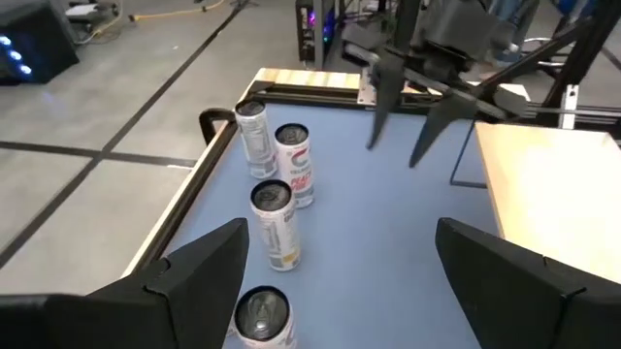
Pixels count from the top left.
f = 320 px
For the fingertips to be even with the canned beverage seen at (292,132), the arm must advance 17 in.
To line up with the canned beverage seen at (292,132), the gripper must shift left.
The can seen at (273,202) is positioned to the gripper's left.
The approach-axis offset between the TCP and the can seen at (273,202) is 12 in.
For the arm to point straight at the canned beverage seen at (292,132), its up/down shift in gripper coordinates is 2 in down.
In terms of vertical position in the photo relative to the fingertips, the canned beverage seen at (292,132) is further up.
